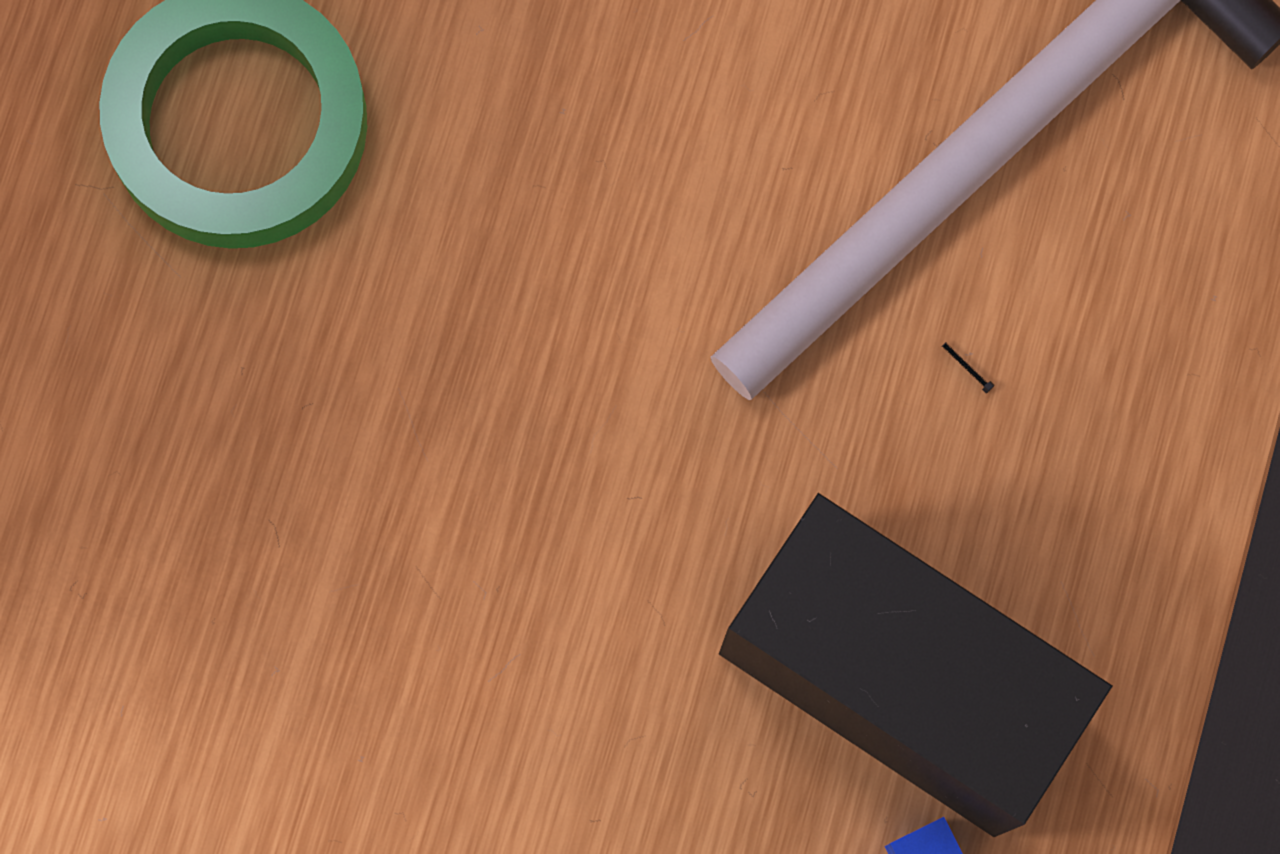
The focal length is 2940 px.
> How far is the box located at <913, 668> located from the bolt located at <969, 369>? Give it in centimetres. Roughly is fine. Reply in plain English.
A straight line from the box located at <913, 668> to the bolt located at <969, 369> would be 17 cm long.
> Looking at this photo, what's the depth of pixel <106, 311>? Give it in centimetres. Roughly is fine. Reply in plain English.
The camera sees pixel <106, 311> at a depth of 125 cm.
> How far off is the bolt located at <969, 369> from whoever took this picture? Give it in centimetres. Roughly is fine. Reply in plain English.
The bolt located at <969, 369> sits 124 cm from the camera.
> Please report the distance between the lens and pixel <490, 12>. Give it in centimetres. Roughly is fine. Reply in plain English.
In camera coordinates, pixel <490, 12> has a depth of 127 cm.
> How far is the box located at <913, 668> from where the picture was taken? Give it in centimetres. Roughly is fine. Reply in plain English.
The box located at <913, 668> has a depth from the camera of 113 cm.
